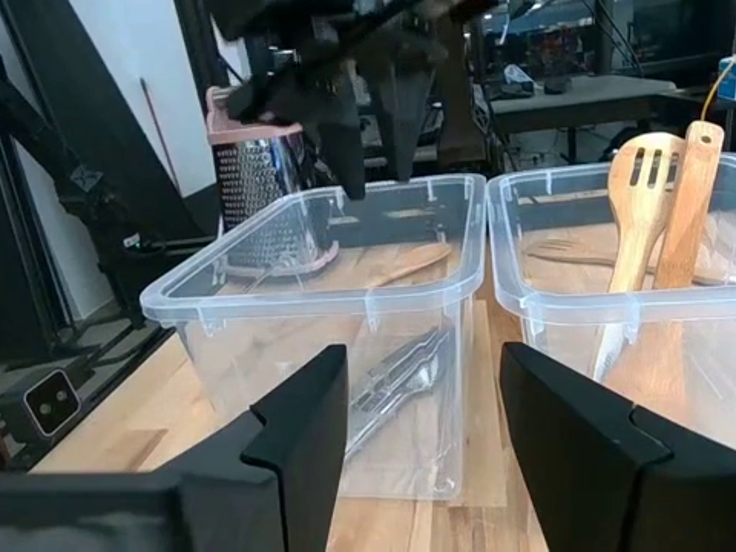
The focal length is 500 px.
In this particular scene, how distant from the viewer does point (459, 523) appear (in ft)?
0.917

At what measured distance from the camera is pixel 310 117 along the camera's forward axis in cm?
31.2

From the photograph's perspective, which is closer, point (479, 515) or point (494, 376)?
point (479, 515)

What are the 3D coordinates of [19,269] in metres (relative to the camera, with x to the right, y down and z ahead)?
(-1.870, -0.037, 2.687)

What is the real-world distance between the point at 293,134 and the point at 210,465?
65.5cm

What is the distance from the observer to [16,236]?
2.634 m

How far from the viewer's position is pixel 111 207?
2.595 ft

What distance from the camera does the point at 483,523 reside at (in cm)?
27.6

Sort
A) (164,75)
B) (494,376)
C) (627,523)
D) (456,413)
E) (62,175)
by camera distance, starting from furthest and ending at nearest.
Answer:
(164,75)
(62,175)
(494,376)
(456,413)
(627,523)

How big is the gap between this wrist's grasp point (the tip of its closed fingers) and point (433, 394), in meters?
0.139

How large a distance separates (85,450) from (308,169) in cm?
45.2

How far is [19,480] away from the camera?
1.44 inches

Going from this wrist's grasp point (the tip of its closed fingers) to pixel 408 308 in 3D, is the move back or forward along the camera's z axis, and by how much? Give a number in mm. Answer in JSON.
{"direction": "forward", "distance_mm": 99}

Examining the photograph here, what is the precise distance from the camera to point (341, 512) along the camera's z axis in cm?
29.9

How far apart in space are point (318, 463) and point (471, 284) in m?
0.148

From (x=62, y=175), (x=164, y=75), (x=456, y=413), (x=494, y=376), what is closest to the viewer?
(x=456, y=413)

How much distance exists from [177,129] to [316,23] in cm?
469.7

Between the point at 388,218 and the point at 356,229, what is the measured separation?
32 mm

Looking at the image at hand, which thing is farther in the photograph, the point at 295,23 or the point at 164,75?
the point at 164,75

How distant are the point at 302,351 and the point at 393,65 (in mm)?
170

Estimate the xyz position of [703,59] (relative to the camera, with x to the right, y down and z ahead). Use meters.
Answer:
(2.735, -1.771, 3.953)

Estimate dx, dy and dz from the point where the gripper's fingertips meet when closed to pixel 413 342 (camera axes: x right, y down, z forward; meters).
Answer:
(0.007, 0.011, 0.111)

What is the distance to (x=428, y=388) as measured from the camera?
238 mm

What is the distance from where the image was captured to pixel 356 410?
9.91 inches

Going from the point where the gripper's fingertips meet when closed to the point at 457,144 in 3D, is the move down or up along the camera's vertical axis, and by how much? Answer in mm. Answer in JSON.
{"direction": "up", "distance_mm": 199}

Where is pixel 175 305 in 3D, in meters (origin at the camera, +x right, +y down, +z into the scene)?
(-0.088, 0.014, 0.228)
